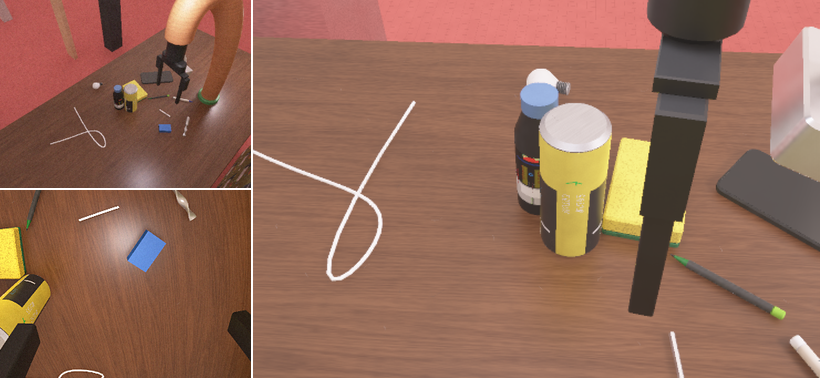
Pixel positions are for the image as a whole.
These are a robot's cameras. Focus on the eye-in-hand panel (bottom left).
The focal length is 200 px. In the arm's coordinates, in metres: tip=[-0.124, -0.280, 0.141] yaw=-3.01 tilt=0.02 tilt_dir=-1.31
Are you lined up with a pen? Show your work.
Pen: at (38, 192)
Spot straight below the gripper: (119, 244)
Offset right in the picture ≈ -0.102 m
Offset up in the picture ≈ 0.076 m
Picture right, in the arm's axes = (cos(yaw), sin(yaw)) = (cos(-3.01), sin(-3.01)) = (-0.991, -0.131)
Picture up, in the arm's axes = (-sin(yaw), cos(yaw)) = (0.131, -0.991)
Move = offset right × picture right + offset up × picture up = -0.102 × (-0.991, -0.131) + 0.076 × (0.131, -0.991) = (0.111, -0.062) m
Target = tip + move = (-0.124, -0.280) + (0.111, -0.062) = (-0.013, -0.342) m
Length of the move = √(0.111² + (-0.062)²) = 0.127 m
Lined up (within 0.02 m)? 0.127 ≥ 0.02, so no
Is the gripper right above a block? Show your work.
Block: at (145, 251)
Spot straight below the gripper: (119, 244)
Offset right in the picture ≈ 0.032 m
Offset up in the picture ≈ -0.007 m
Picture right, in the arm's axes = (cos(yaw), sin(yaw)) = (cos(-3.01), sin(-3.01)) = (-0.991, -0.131)
Picture up, in the arm's axes = (-sin(yaw), cos(yaw)) = (0.131, -0.991)
Move = offset right × picture right + offset up × picture up = 0.032 × (-0.991, -0.131) + (-0.007) × (0.131, -0.991) = (-0.033, 0.003) m
Target = tip + move = (-0.124, -0.280) + (-0.033, 0.003) = (-0.157, -0.277) m
Length of the move = √((-0.033)² + 0.003²) = 0.033 m
Lined up (within 0.02 m)? 0.033 ≥ 0.02, so no
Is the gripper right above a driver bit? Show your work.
Driver bit: at (99, 213)
Spot straight below the gripper: (119, 244)
Offset right in the picture ≈ -0.024 m
Offset up in the picture ≈ 0.041 m
Picture right, in the arm's axes = (cos(yaw), sin(yaw)) = (cos(-3.01), sin(-3.01)) = (-0.991, -0.131)
Picture up, in the arm's axes = (-sin(yaw), cos(yaw)) = (0.131, -0.991)
Move = offset right × picture right + offset up × picture up = -0.024 × (-0.991, -0.131) + 0.041 × (0.131, -0.991) = (0.029, -0.037) m
Target = tip + move = (-0.124, -0.280) + (0.029, -0.037) = (-0.095, -0.317) m
Length of the move = √(0.029² + (-0.037)²) = 0.047 m
Lined up (within 0.02 m)? 0.047 ≥ 0.02, so no
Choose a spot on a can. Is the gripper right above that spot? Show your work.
Can: at (9, 313)
Spot straight below the gripper: (119, 244)
Offset right in the picture ≈ -0.111 m
Offset up in the picture ≈ -0.042 m
Picture right, in the arm's axes = (cos(yaw), sin(yaw)) = (cos(-3.01), sin(-3.01)) = (-0.991, -0.131)
Picture up, in the arm's axes = (-sin(yaw), cos(yaw)) = (0.131, -0.991)
Move = offset right × picture right + offset up × picture up = -0.111 × (-0.991, -0.131) + (-0.042) × (0.131, -0.991) = (0.104, 0.056) m
Target = tip + move = (-0.124, -0.280) + (0.104, 0.056) = (-0.020, -0.224) m
Length of the move = √(0.104² + 0.056²) = 0.118 m
Lined up (within 0.02 m)? 0.118 ≥ 0.02, so no
